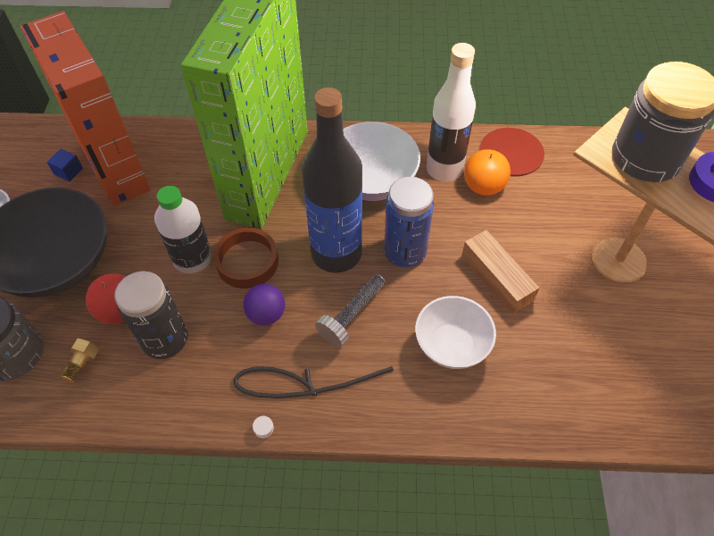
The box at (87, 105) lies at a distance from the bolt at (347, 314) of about 441 mm.
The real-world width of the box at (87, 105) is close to 66 mm.
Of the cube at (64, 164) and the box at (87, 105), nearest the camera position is the box.
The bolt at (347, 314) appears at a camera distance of 892 mm.
